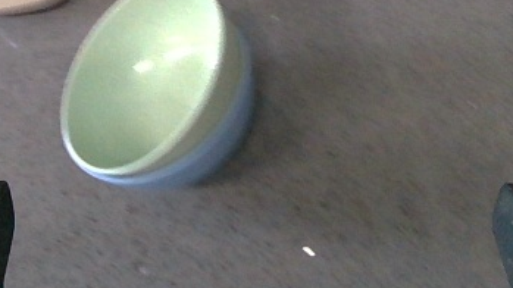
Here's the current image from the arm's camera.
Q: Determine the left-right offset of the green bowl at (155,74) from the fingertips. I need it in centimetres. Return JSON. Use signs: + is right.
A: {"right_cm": -3.7}
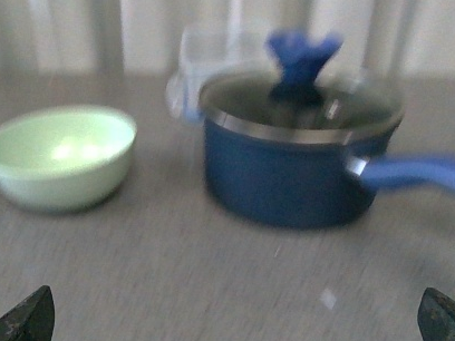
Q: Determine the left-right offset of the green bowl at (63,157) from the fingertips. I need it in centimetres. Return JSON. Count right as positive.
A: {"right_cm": -13.9}
